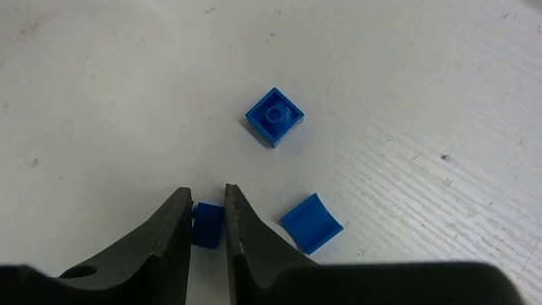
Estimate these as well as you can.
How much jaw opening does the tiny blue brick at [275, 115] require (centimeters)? 1.7 centimeters wide.
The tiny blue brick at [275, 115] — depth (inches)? 5.9 inches from the camera.
